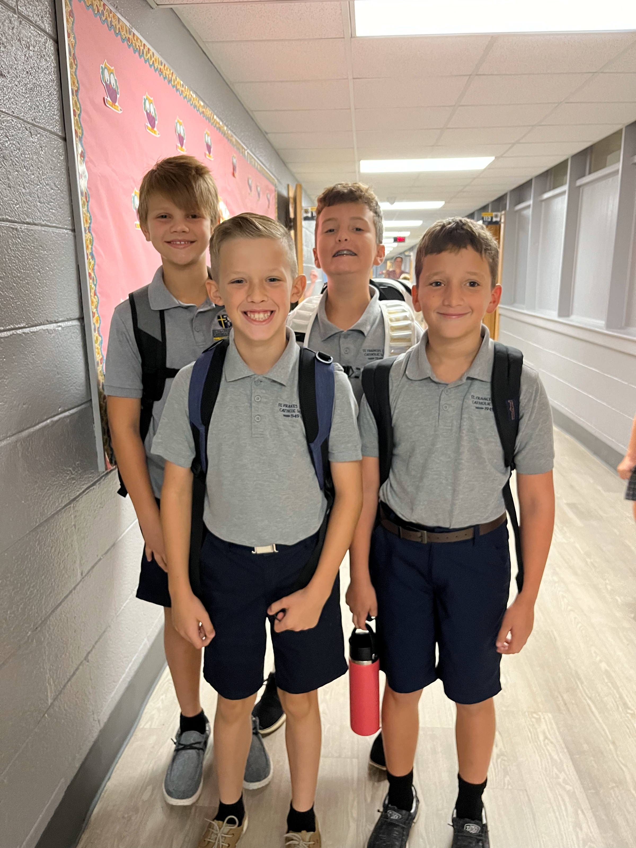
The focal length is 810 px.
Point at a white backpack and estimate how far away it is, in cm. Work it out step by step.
Position in the image: (392, 323)
Edges: (288, 316), (415, 330)
Size in the image = √((415 − 288)² + (330 − 316)²) = 128 px
Physical size ≈ 28.7 cm
Distance from the camera = focal length × physical size ÷ size in the image = 810 × 28.7 ÷ 128 = 181.6 cm
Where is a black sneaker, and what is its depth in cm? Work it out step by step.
Position in the image: (269, 708)
Edges: (266, 735), (271, 672)
Size in the image = √((271 − 266)² + (735 − 672)²) = 63 px
Physical size ≈ 15.9 cm
Distance from the camera = focal length × physical size ÷ size in the image = 810 × 15.9 ÷ 63 = 204.4 cm
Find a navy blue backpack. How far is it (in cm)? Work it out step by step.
Position in the image: (313, 431)
Edges: (198, 593), (300, 349)
Size in the image = √((300 − 198)² + (593 − 349)²) = 264 px
Physical size ≈ 48.4 cm
Distance from the camera = focal length × physical size ÷ size in the image = 810 × 48.4 ÷ 264 = 148.5 cm
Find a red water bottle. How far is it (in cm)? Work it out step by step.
Position in the image: (364, 683)
Edges: (365, 735), (366, 625)
Size in the image = √((366 − 365)² + (735 − 625)²) = 110 px
Physical size ≈ 21.8 cm
Distance from the camera = focal length × physical size ÷ size in the image = 810 × 21.8 ÷ 110 = 160.5 cm
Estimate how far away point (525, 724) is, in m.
2.02
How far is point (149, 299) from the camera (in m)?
1.67
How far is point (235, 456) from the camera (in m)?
1.48
